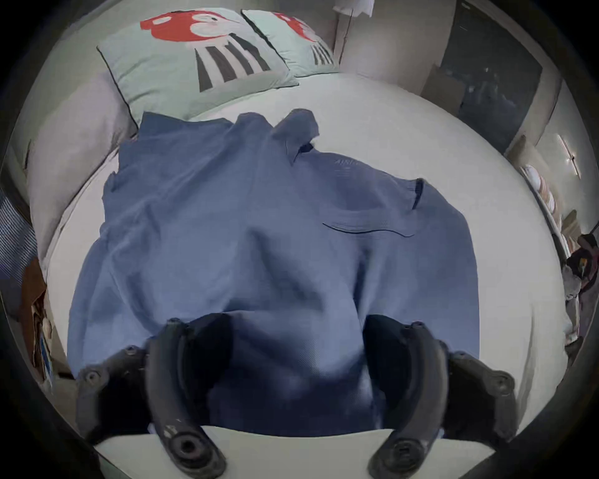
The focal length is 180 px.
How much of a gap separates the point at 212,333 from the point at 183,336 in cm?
2.2

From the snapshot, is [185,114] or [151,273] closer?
[151,273]

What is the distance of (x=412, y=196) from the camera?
0.192 m

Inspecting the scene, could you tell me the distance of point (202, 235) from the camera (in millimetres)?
145

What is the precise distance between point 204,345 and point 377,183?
21.9 cm

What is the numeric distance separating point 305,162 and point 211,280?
0.525ft

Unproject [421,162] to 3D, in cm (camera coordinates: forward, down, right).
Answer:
(20.2, -11.2, 17.6)

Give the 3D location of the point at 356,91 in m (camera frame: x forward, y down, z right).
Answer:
(0.384, -0.433, 0.166)

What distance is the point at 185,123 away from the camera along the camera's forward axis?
8.39 inches

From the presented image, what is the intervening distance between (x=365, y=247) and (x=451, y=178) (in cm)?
20.3

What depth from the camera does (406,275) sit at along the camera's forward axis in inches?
5.87

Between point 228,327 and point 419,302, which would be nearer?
point 228,327

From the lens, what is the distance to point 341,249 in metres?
0.153

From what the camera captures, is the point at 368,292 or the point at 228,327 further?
the point at 368,292

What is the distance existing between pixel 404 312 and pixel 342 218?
106 millimetres

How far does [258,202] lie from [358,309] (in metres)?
0.122

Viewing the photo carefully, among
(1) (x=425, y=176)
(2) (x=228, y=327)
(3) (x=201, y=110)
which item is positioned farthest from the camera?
(3) (x=201, y=110)

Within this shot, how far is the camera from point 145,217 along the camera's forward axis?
0.141 meters

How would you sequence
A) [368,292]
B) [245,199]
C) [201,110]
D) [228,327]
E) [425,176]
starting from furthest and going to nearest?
[201,110] > [425,176] > [245,199] > [368,292] > [228,327]

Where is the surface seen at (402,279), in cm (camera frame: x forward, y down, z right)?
(14.6, 3.8, 9.6)

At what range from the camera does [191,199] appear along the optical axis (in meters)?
0.156

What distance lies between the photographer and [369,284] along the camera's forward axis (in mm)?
138

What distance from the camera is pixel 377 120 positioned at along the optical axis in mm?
261
